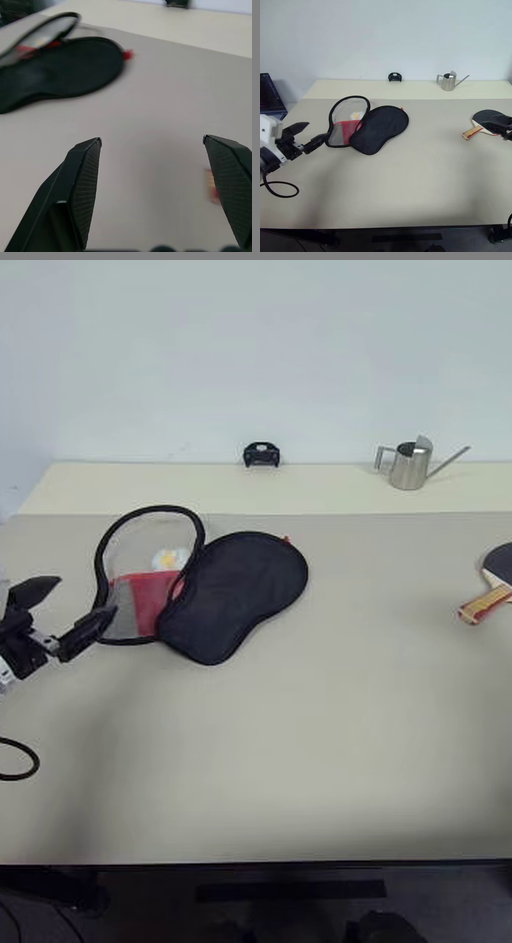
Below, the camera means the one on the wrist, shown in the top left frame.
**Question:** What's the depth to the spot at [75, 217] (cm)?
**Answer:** Its depth is about 6 cm.

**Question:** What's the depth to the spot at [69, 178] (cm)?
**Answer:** Its depth is about 7 cm.

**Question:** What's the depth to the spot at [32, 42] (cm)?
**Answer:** Its depth is about 47 cm.

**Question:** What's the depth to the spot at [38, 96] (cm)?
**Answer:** Its depth is about 36 cm.

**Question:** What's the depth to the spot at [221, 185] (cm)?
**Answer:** Its depth is about 8 cm.

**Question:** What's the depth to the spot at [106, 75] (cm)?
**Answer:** Its depth is about 38 cm.

